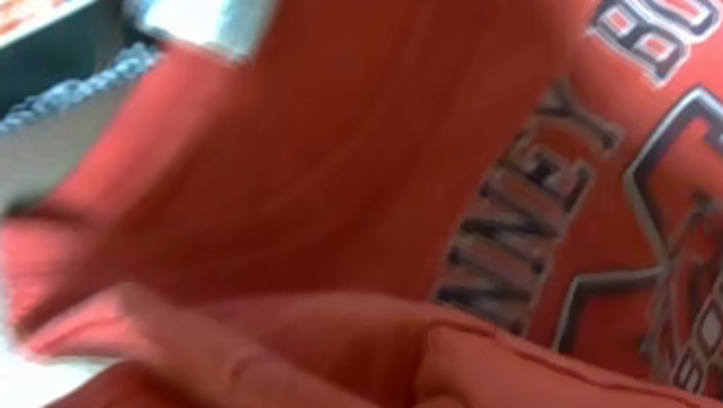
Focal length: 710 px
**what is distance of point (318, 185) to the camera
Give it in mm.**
249 mm

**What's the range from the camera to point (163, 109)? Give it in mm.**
233 mm

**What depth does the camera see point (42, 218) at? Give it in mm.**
234 mm

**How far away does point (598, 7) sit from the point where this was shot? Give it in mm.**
264 mm

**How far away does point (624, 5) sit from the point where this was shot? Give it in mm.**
265 mm

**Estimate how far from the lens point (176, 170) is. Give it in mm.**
235 mm

